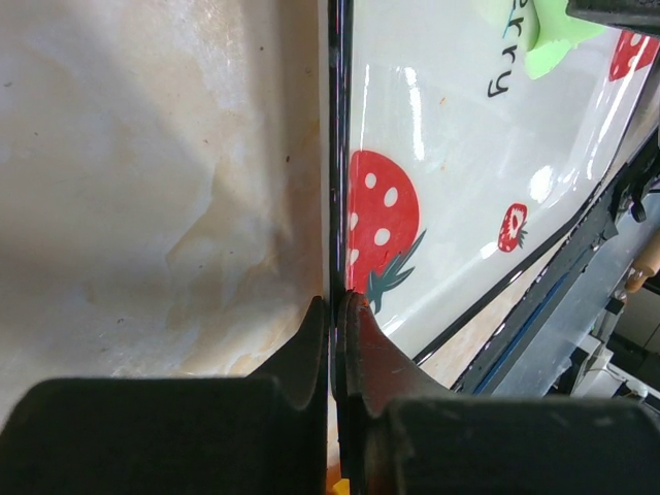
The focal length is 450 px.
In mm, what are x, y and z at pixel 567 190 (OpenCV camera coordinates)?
(167, -40, 307)

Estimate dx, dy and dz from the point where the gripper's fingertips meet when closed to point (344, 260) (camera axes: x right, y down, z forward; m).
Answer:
(0.001, -0.015, -0.009)

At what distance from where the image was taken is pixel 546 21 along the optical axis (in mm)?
168

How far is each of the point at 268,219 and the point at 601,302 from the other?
0.80m

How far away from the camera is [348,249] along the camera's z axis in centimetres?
15.5

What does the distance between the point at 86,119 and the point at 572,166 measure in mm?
296

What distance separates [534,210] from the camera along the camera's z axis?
0.28 meters

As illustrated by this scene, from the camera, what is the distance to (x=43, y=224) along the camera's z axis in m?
0.09

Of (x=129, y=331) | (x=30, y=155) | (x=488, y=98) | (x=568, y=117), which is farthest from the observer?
(x=568, y=117)

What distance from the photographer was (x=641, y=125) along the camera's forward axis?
0.37 meters

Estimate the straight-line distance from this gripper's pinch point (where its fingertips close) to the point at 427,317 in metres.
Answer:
0.10

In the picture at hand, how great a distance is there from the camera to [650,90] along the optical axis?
335 mm

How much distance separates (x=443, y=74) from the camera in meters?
0.15

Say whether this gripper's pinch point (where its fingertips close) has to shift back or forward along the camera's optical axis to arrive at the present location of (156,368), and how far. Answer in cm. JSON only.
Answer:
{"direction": "back", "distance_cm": 2.4}

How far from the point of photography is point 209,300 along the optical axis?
0.13m

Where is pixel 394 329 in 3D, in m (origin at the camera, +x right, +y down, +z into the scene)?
(0.032, 0.040, 0.219)

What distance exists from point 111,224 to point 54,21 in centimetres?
4.0

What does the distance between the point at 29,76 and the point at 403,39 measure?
0.09 m

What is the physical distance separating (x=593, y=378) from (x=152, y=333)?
1163 millimetres

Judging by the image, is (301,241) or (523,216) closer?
(301,241)

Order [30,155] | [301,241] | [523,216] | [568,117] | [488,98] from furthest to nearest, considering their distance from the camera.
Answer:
[523,216] → [568,117] → [488,98] → [301,241] → [30,155]

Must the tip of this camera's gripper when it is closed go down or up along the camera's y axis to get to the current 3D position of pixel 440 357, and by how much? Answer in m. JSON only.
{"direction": "down", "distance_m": 0.056}

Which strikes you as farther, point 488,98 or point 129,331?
point 488,98

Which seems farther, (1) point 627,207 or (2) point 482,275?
(1) point 627,207

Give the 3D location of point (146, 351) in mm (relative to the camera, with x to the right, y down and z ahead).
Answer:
(-49, 28, 120)

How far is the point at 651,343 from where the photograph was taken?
4027 mm

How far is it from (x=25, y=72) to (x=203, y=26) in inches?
1.31
